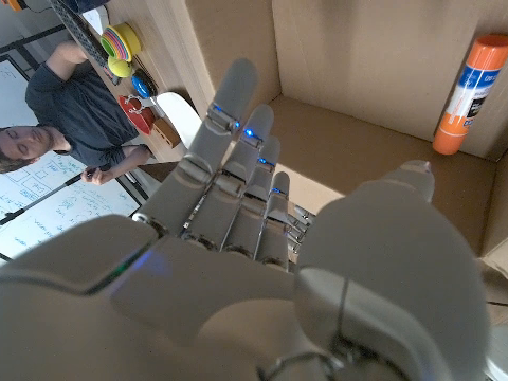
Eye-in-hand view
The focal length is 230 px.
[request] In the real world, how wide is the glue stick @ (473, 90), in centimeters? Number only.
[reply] 3
